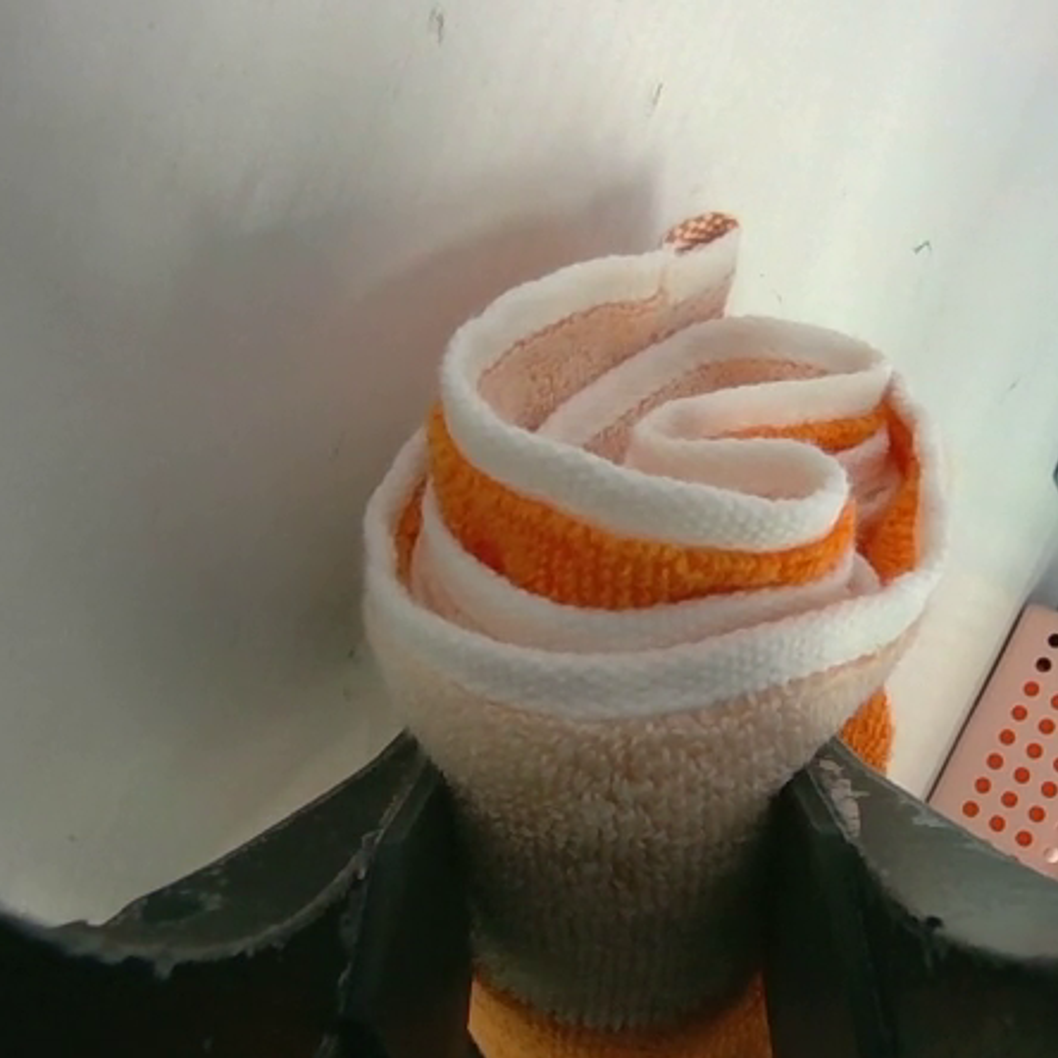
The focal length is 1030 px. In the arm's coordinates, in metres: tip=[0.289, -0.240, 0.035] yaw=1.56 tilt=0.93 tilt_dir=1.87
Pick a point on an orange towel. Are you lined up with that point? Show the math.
Orange towel: at (654, 596)
Where the gripper would land if lowered straight down: (471, 625)
Gap right in the image ≈ -0.024 m (measured parallel to the ground, though from here the point appears right of the landing spot)
Gap up in the image ≈ 0.046 m
Image right, in the arm's axes = (cos(yaw), sin(yaw)) = (cos(1.56), sin(1.56)) = (0.011, 1.000)
Image up, in the arm's axes = (-sin(yaw), cos(yaw)) = (-1.000, 0.011)
Move = gap right × image right + gap up × image up = -0.024 × (0.011, 1.000) + 0.046 × (-1.000, 0.011) = (-0.046, -0.023) m
Target = tip + move = (0.289, -0.240) + (-0.046, -0.023) = (0.243, -0.263) m
Distance to move = √((-0.046)² + (-0.023)²) = 0.051 m
Lined up (within 0.02 m)? 0.051 ≥ 0.02, so no
